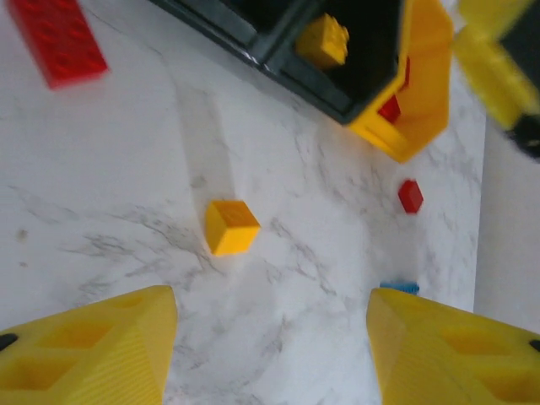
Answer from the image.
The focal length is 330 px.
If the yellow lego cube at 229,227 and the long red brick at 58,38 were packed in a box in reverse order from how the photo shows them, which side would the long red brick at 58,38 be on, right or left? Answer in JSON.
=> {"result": "right"}
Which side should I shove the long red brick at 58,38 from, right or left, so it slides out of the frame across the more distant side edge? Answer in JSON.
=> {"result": "left"}
